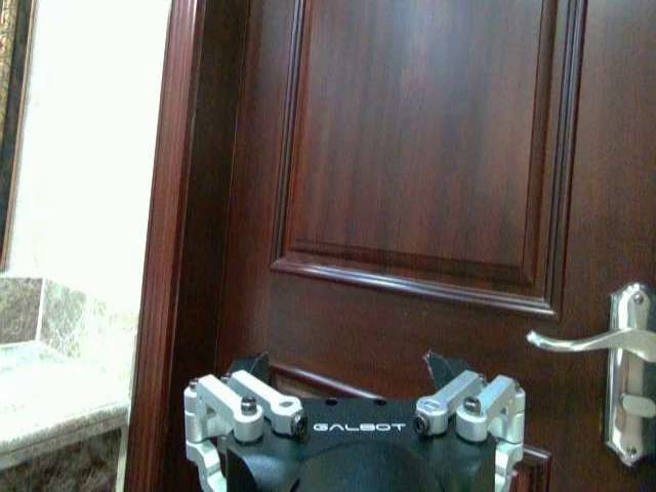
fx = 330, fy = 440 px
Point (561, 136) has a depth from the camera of 41.1 cm.
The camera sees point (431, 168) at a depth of 48.7 cm.
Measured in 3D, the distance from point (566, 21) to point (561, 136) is 11.0 cm.
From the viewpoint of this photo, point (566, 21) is 41.6 cm away.
